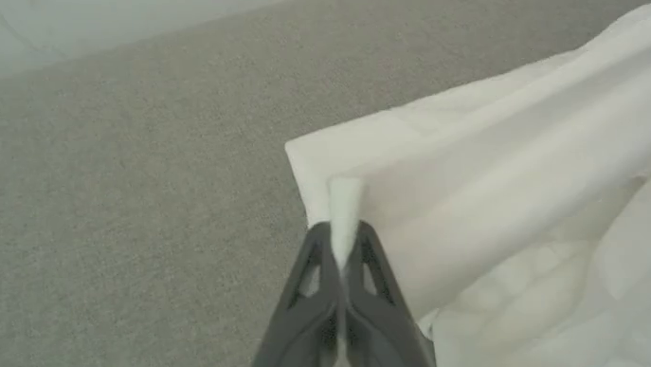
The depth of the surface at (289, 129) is 29.1 cm.
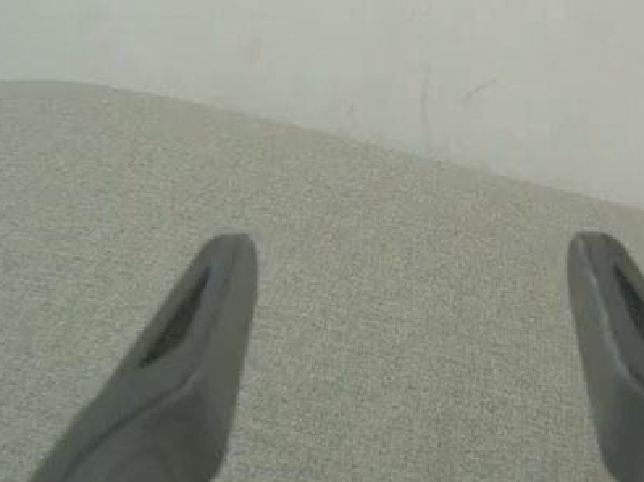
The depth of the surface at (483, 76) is 62.0 cm.
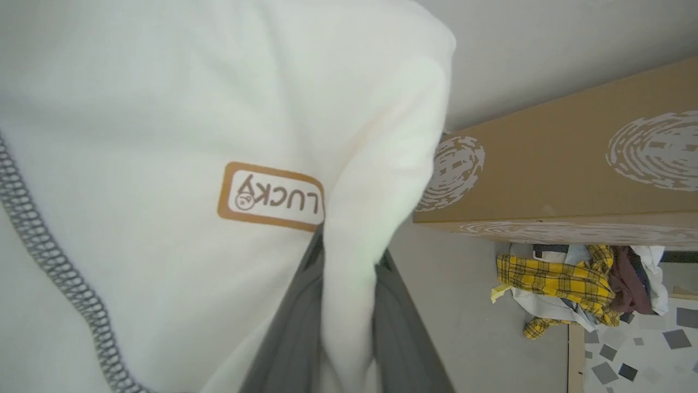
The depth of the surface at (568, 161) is 50.7 cm.
